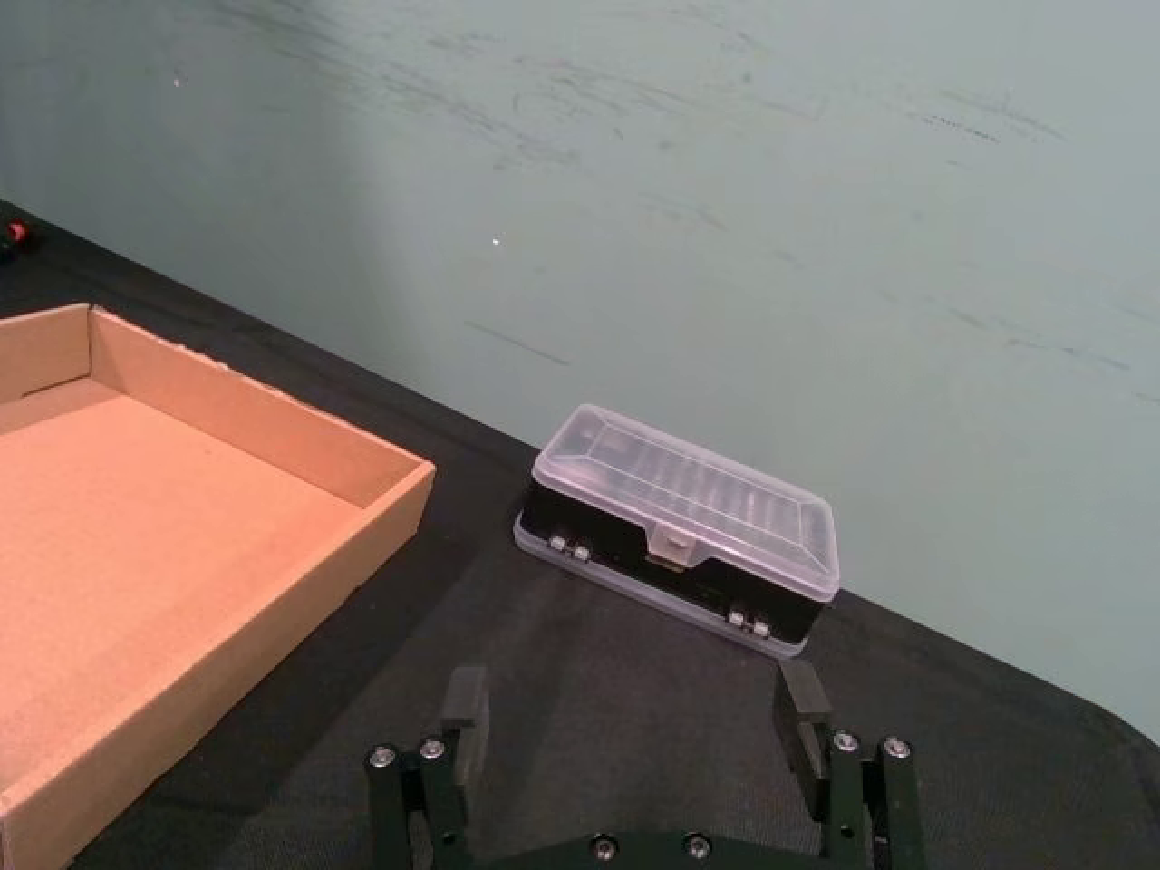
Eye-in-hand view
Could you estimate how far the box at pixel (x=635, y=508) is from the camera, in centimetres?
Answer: 33.7
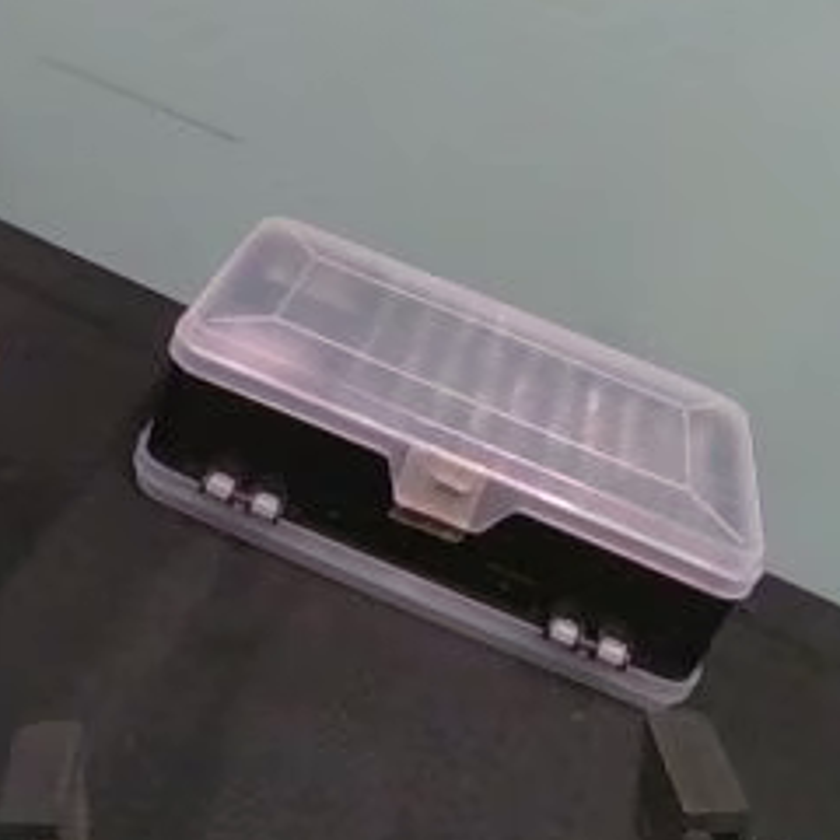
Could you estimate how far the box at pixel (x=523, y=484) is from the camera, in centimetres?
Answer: 33.2
